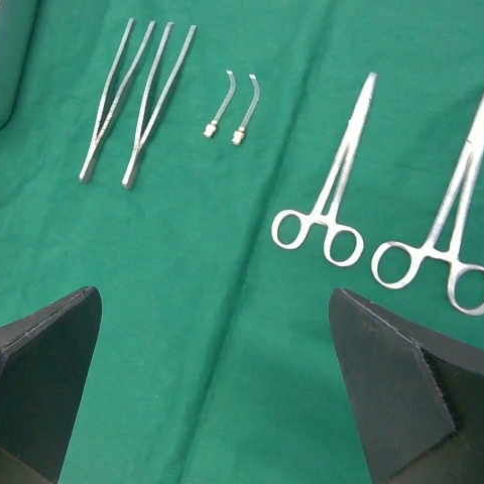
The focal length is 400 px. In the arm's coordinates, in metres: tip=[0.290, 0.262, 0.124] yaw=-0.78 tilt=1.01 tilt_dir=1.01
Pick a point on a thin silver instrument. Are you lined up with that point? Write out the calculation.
Thin silver instrument: pixel (466, 171)
Where the gripper would land if lowered straight down: (271, 287)
Gap right in the picture ~ 0.118 m
Gap up in the picture ~ 0.068 m
Picture right, in the arm's axes = (cos(yaw), sin(yaw)) = (cos(-0.78), sin(-0.78)) = (0.711, -0.703)
Picture up, in the arm's axes = (-sin(yaw), cos(yaw)) = (0.703, 0.711)
Move = gap right * picture right + gap up * picture up = 0.118 * (0.711, -0.703) + 0.068 * (0.703, 0.711) = (0.132, -0.035) m
Target = tip + move = (0.290, 0.262) + (0.132, -0.035) = (0.422, 0.227) m
Length of the move = sqrt(0.132**2 + (-0.035)**2) = 0.137 m
Lined up (within 0.02 m)? 0.137 >= 0.02, so no
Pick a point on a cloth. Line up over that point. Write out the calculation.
Cloth: pixel (215, 385)
Where the gripper would land if lowered straight down: (271, 287)
Gap right in the picture ~ -0.039 m
Gap up in the picture ~ -0.067 m
Picture right, in the arm's axes = (cos(yaw), sin(yaw)) = (cos(-0.78), sin(-0.78)) = (0.711, -0.703)
Picture up, in the arm's axes = (-sin(yaw), cos(yaw)) = (0.703, 0.711)
Move = gap right * picture right + gap up * picture up = -0.039 * (0.711, -0.703) + (-0.067) * (0.703, 0.711) = (-0.075, -0.020) m
Target = tip + move = (0.290, 0.262) + (-0.075, -0.020) = (0.215, 0.242) m
Length of the move = sqrt((-0.075)**2 + (-0.020)**2) = 0.078 m
Lined up before moving (within 0.02 m)? 0.078 >= 0.02, so no
